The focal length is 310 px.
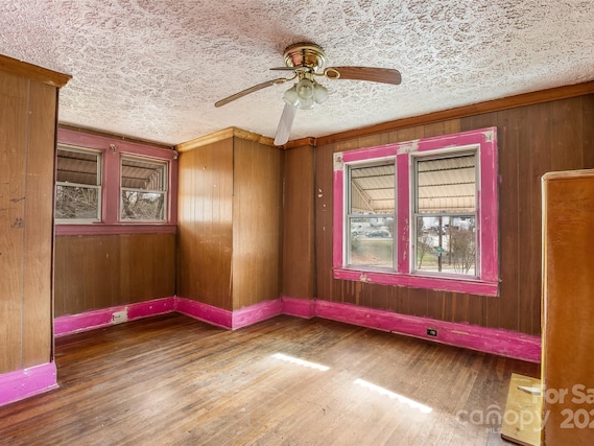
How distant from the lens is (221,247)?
4.27 metres

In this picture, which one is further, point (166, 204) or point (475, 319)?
point (166, 204)

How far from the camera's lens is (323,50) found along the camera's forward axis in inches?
86.7

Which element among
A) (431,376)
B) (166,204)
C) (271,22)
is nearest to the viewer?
(271,22)

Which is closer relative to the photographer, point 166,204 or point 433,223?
point 433,223

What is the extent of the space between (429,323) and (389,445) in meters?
1.96

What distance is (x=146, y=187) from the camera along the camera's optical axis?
15.9ft

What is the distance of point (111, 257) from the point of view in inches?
172

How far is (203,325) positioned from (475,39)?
420 centimetres

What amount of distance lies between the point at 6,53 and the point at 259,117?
2.15 metres

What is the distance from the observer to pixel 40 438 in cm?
202

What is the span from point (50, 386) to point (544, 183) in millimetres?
3713

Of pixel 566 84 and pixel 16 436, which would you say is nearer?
pixel 16 436

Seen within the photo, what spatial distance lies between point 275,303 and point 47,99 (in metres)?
3.48

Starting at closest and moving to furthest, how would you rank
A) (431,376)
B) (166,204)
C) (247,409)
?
(247,409) → (431,376) → (166,204)

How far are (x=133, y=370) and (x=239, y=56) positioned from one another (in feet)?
9.46

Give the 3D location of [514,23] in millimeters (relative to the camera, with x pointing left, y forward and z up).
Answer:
(-1361, 1915, 1248)

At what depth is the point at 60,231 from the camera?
12.9 ft

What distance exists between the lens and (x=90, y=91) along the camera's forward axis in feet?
9.77

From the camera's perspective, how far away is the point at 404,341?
11.7 ft

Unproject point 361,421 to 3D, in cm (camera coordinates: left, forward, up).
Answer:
(-45, 213, -136)

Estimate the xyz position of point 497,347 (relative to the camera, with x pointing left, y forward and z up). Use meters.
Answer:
(-2.07, 3.15, -1.28)

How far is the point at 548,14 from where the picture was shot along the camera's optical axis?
5.97 ft
